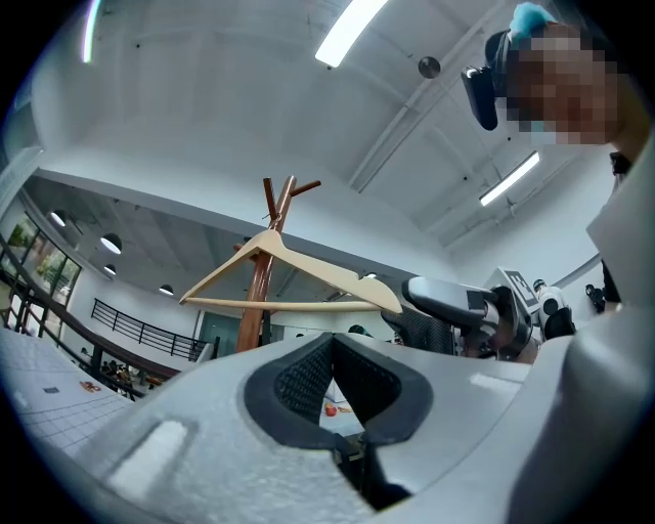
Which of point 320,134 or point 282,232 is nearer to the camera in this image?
point 282,232

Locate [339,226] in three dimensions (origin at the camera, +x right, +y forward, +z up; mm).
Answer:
(120, 1662, 360)

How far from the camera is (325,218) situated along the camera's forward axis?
1632mm

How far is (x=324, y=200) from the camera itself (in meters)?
1.793

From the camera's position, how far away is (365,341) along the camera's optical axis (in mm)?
91

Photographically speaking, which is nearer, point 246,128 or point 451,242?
point 246,128

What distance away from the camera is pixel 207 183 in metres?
1.142

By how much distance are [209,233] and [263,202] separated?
286.4 centimetres

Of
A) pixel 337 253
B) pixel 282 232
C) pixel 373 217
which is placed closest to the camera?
pixel 282 232

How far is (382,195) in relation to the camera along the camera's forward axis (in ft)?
7.748

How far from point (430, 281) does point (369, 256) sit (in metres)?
1.583

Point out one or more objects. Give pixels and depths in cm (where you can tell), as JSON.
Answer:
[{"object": "hanger", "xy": [293, 278]}, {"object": "rack", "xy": [263, 297], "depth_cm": 23.7}]

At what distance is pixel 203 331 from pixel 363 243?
6.098 m

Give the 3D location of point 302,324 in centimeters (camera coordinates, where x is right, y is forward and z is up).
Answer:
(-90.7, 514.2, -230.4)

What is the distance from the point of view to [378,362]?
6.5 centimetres

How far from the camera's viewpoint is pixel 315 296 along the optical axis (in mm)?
5429

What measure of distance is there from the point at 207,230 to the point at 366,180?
3582 mm

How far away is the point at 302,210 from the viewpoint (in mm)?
1532
